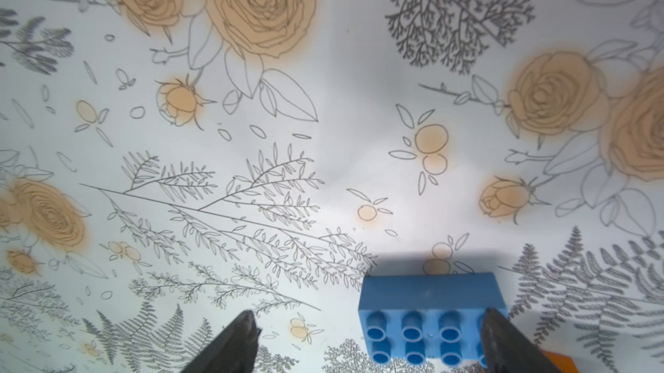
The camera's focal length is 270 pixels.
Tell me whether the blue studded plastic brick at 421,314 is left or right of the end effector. The blue studded plastic brick at 421,314? right.
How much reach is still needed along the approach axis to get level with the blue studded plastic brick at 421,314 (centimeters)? Approx. 1.4 cm.
